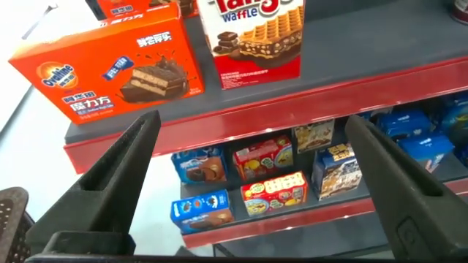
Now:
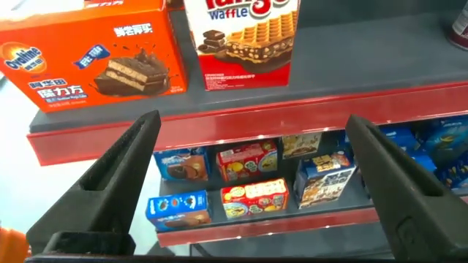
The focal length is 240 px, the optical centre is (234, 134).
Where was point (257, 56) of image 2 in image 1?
[268, 52]
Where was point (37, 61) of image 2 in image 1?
[70, 76]
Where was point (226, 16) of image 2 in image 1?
[237, 17]
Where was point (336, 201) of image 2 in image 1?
[355, 189]
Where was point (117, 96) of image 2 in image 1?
[141, 103]
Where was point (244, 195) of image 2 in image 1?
[264, 191]
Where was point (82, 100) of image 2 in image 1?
[109, 109]
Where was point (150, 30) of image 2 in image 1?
[169, 37]
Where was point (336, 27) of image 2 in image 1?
[339, 18]
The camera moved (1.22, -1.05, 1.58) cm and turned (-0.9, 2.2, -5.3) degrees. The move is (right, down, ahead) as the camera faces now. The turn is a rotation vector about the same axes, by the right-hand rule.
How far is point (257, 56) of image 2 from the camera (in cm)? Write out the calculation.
Match in image 1: (268, 52)
Lens distortion: small
Corrected for the turn = (268, 52) rotated by (0.9, -2.2, 5.3) degrees = (266, 51)
Disparity in x = 266 - 257 = 9 px, too small to triangulate
Depth ~ 24.3 cm
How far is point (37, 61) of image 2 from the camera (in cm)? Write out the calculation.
Match in image 1: (70, 76)
Lens distortion: small
Corrected for the turn = (70, 76) rotated by (0.9, -2.2, 5.3) degrees = (62, 55)
Disparity in x = 62 - 37 = 25 px
Pixels from centre = 62 - 234 = -172 px
Depth = (focal length * move right - pixels from centre * move ahead) / disparity = (240 * 1.22 - (-172) * 1.58) / 25 = (292.8 - (-271.76)) / 25 = 564.56 / 25 = 22.6 cm
